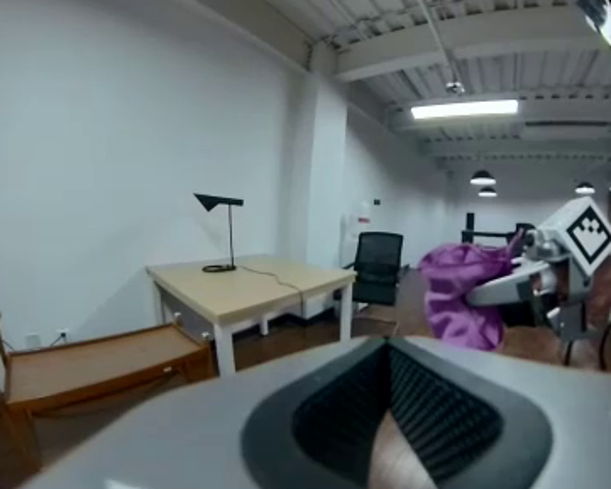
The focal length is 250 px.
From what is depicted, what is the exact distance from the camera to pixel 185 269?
1.578 metres

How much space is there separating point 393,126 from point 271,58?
2.352 metres

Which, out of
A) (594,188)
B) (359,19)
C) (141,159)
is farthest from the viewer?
(594,188)

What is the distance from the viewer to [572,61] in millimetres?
1258

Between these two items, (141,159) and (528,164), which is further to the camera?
(528,164)

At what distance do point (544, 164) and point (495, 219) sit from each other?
5.000 ft

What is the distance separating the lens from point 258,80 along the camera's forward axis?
192.6 centimetres

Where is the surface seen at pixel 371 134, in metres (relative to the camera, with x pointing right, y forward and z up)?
(0.878, 3.239, 1.531)

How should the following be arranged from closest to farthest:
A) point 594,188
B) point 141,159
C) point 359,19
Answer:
point 141,159
point 359,19
point 594,188

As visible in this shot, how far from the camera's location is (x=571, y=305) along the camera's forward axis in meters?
0.190

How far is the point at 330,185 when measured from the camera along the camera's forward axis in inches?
95.51

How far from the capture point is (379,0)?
1.445m

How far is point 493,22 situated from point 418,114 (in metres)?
1.216

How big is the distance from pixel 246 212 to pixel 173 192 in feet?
1.954

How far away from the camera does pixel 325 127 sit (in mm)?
2283

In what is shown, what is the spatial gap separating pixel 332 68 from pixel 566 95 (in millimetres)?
2952

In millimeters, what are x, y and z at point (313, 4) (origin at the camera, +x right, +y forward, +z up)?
(-37, 1624, 2000)

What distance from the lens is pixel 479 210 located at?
4.367 meters

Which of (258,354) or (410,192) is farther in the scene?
(410,192)

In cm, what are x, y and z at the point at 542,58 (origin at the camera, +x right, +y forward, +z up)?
(227.5, 142.6, 185.3)

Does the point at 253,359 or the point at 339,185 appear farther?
the point at 339,185

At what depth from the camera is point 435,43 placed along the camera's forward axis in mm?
1511

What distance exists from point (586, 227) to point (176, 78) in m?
2.090
